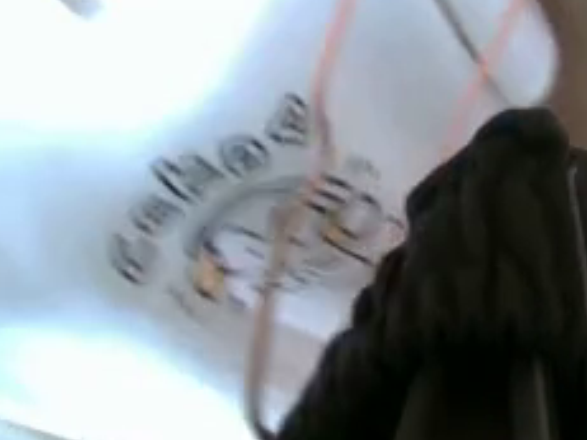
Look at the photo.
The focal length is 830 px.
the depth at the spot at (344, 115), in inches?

It's about 23.3 inches away.

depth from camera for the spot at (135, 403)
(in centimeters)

I'd say 63.8 centimeters.

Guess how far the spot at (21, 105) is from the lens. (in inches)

The depth is 18.1 inches.

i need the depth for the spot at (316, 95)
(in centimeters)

It's 56.7 centimeters away.

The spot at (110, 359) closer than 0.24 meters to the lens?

no

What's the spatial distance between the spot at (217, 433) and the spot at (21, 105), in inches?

Roughly 14.2 inches in a straight line.

